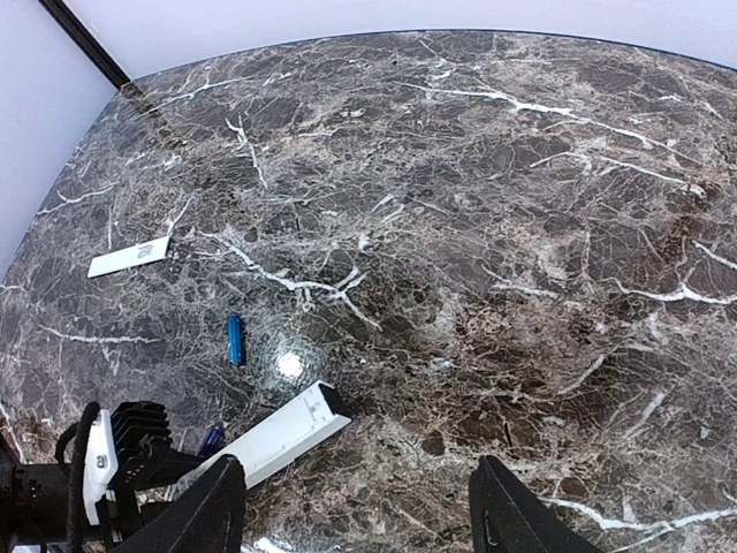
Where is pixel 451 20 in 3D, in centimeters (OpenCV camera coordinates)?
(12.7, -34.5, 44.4)

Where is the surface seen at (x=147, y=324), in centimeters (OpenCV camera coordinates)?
(-21.5, 4.8, 36.4)

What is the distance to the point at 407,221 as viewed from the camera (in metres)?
0.322

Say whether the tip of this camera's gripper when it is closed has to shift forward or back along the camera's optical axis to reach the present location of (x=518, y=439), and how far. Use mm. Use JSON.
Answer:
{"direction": "forward", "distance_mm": 132}

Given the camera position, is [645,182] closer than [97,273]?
Yes

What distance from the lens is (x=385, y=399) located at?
0.265 meters

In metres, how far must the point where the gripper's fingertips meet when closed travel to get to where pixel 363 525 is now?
0.178

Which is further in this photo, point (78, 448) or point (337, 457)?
point (337, 457)

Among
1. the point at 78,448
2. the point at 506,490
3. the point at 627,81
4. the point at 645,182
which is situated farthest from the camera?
the point at 627,81

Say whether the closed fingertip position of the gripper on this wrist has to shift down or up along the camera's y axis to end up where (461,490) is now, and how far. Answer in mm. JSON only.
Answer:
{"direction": "down", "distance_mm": 85}

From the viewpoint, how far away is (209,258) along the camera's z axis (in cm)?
37.4

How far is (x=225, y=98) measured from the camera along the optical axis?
50.8cm

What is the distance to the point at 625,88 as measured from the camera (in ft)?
1.029

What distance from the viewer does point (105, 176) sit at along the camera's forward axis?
537 mm

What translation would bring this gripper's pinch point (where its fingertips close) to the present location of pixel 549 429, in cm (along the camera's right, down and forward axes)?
(12.4, 4.6, 12.8)

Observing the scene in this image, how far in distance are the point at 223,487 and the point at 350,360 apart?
0.209 metres

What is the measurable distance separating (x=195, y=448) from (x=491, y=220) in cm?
30.6

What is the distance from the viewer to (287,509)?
0.248 meters

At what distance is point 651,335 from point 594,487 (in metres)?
0.111

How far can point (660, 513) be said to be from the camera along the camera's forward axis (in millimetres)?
170

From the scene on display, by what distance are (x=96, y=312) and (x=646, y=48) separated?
0.738 metres

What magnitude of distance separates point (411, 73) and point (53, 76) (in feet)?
2.519

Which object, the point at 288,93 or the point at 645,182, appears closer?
the point at 645,182

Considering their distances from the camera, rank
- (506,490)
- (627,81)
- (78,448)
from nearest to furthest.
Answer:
(506,490) → (78,448) → (627,81)

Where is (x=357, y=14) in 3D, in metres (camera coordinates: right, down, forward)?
(0.000, -0.378, 0.482)

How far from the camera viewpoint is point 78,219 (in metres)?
0.511

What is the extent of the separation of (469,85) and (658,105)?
205mm
